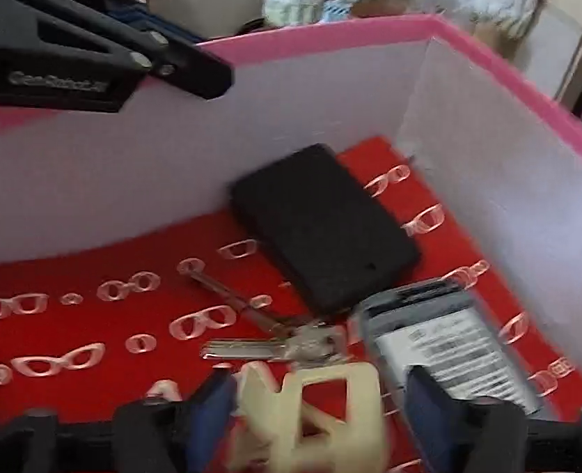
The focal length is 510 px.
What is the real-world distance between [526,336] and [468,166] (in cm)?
10.0

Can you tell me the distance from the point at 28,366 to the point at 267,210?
137 millimetres

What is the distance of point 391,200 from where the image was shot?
0.915 ft

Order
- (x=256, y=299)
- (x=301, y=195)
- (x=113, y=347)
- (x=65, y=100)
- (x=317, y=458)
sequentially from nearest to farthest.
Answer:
(x=65, y=100), (x=317, y=458), (x=113, y=347), (x=256, y=299), (x=301, y=195)

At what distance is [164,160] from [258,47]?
0.218ft

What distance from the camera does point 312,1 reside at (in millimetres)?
902

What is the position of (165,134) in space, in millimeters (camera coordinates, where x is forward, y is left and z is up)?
(220, 55, 45)

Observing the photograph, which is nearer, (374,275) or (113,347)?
(113,347)

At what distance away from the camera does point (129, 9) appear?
171 mm

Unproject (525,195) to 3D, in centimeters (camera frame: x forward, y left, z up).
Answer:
(24.5, -12.0, 2.2)

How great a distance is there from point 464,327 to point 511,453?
160mm

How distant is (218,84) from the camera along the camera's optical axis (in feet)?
0.677

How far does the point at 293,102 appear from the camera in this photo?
0.247m

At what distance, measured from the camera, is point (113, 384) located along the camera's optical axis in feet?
0.662

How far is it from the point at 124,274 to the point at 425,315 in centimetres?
14.3

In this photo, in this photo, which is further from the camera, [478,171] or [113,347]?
[478,171]

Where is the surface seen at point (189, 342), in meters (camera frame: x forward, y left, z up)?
(0.218, 0.044, -0.045)

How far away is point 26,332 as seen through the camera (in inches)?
8.27

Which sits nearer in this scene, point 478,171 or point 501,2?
point 478,171

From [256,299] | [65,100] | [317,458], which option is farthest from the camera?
[256,299]

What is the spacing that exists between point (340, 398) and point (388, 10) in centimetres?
109.8

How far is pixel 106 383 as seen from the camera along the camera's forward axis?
201mm

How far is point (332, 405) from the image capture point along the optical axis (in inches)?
7.11
